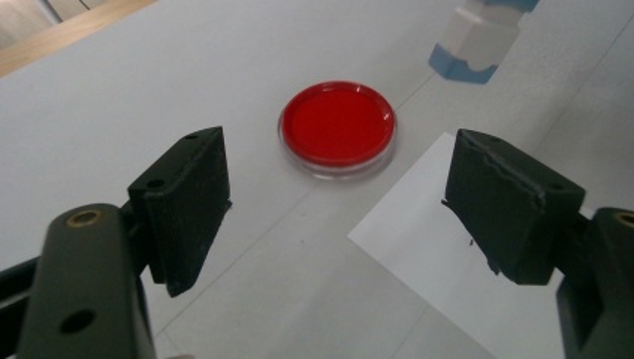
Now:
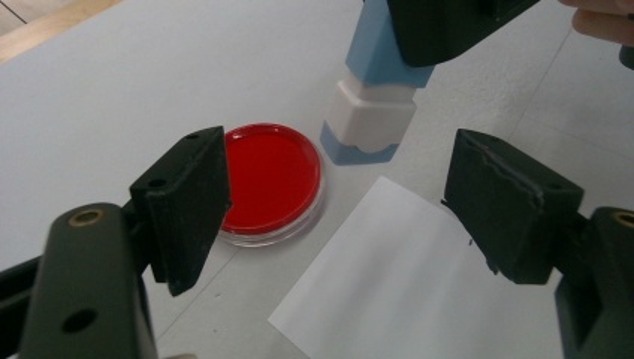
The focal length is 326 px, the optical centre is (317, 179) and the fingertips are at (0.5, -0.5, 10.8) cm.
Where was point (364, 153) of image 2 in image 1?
[470, 70]
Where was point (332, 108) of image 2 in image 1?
[447, 30]
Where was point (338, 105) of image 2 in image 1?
[455, 25]
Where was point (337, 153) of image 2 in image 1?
[448, 68]
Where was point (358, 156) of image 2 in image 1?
[465, 72]
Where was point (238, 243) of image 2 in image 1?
[318, 174]
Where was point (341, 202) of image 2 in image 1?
[410, 150]
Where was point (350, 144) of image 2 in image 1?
[462, 58]
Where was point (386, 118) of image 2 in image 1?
[494, 38]
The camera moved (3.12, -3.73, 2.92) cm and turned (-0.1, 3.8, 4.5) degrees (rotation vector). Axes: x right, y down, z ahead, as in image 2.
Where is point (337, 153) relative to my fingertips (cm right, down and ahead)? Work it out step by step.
In image 1: (448, 68)
Lens distortion: small
With the camera's turn undone = (448, 68) rotated by (0.1, -3.8, -4.5) degrees = (415, 61)
Parallax in y = 61 − 153 = -92 px
Pixels from centre = 61 − 179 = -118 px
Depth = (focal length × move down − pixels from centre × move ahead) ÷ parallax = (326 × (-3.73) − (-118) × 2.92) ÷ (-92) = (-1215.98 − (-344.56)) ÷ (-92) = -871.42 ÷ (-92) = 9.5 cm
Right of the camera = (x − centre x) × depth ÷ focal length = (337 − 317) × 9.5 ÷ 326 = 0.6 cm
Down from the camera = (y − centre y) × depth ÷ focal length = (153 − 179) × 9.5 ÷ 326 = -0.8 cm
From the fingertips = (right, down, depth) − fingertips = (0.6, -0.8, 9.5) − (0.5, -0.5, 10.8) = (0.1, -0.3, -1.3) cm
Would the fingertips close on that exact spot? yes
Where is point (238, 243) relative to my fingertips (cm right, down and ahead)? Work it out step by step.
In image 1: (318, 174)
Lens distortion: small
With the camera's turn undone = (318, 174) rotated by (0.1, -3.8, -4.5) degrees = (296, 174)
Parallax in y = 174 − 243 = -69 px
Pixels from centre = 174 − 179 = -5 px
Depth = (focal length × move down − pixels from centre × move ahead) ÷ parallax = (326 × (-3.73) − (-5) × 2.92) ÷ (-69) = (-1215.98 − (-14.6)) ÷ (-69) = -1201.38 ÷ (-69) = 17.4 cm
Right of the camera = (x − centre x) × depth ÷ focal length = (238 − 317) × 17.4 ÷ 326 = -4.2 cm
Down from the camera = (y − centre y) × depth ÷ focal length = (243 − 179) × 17.4 ÷ 326 = 3.4 cm
From the fingertips = (right, down, depth) − fingertips = (-4.2, 3.4, 17.4) − (0.5, -0.5, 10.8) = (-4.7, 3.9, 6.6) cm
Would the fingertips close on that exact spot? no
